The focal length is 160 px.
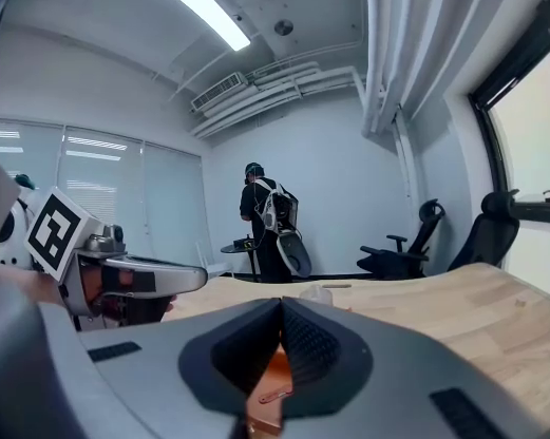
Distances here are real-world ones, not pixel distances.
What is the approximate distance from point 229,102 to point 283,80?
0.830 meters

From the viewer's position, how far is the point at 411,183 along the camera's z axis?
126.6cm

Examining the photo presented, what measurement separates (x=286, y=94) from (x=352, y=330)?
254.9cm

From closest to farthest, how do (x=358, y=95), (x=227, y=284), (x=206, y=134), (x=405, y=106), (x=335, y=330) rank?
(x=335, y=330), (x=227, y=284), (x=405, y=106), (x=358, y=95), (x=206, y=134)

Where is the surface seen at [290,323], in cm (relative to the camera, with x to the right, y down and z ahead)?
(0.9, 6.4, 8.7)

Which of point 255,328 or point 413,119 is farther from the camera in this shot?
point 413,119

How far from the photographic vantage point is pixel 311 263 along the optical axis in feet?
7.055

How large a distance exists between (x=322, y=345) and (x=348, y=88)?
9.361 ft

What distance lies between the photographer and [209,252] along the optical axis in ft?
8.754

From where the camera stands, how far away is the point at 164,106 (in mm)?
1955

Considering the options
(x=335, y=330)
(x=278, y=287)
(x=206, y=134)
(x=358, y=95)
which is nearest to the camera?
(x=335, y=330)

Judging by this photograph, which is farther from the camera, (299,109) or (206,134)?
(206,134)

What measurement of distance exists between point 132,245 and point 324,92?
3.378 m

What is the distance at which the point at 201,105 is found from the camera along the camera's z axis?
1971 millimetres

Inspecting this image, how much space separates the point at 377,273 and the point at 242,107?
105.33 inches

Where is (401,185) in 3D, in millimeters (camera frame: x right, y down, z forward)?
(1576, -428, 1646)

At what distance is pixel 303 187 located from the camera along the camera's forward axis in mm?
2159

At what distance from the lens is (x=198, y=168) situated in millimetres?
2632

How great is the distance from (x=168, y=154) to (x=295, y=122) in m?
2.004

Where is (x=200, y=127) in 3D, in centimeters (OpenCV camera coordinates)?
(-126.5, -154.5, 232.9)

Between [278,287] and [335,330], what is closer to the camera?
[335,330]

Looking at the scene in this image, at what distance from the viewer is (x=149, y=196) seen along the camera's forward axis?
1851mm

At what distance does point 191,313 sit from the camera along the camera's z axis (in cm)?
50.3
